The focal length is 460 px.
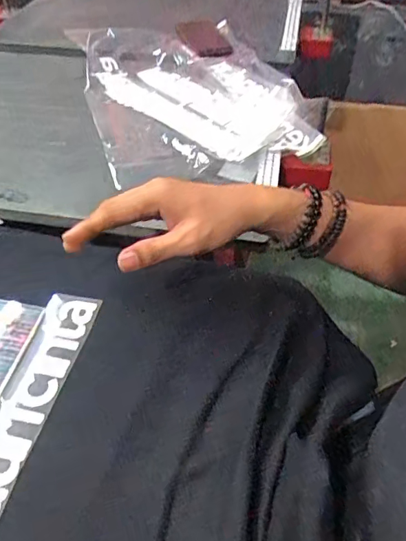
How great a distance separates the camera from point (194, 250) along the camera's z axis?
1.268 ft

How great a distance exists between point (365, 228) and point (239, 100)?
1.290ft

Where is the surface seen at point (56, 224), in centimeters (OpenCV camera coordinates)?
(-18.3, -5.7, 57.4)

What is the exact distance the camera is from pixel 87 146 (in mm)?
670

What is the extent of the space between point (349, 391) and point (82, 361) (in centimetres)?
23.4

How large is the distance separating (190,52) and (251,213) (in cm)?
62.7

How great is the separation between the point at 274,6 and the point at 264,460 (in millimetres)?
1093

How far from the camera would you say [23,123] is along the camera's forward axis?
2.308ft

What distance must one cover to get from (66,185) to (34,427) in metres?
0.357

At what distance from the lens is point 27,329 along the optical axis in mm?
428

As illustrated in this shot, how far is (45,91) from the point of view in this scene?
32.66 inches

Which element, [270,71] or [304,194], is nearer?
[304,194]

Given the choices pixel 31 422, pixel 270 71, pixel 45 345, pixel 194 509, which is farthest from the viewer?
pixel 270 71

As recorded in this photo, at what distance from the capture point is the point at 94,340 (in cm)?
42.7

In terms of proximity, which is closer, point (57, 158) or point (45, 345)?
point (45, 345)

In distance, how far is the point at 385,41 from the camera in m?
1.423

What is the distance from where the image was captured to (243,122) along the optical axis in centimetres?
70.1

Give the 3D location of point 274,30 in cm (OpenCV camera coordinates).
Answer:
(15.9, -53.2, 101.9)

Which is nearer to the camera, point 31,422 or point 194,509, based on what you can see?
point 194,509

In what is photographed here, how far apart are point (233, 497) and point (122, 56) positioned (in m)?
0.775

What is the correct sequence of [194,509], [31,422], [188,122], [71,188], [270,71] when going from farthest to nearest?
[270,71] → [188,122] → [71,188] → [31,422] → [194,509]

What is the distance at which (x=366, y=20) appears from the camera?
139.6 centimetres

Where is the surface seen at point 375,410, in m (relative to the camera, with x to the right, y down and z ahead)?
(0.143, 0.116, 0.382)
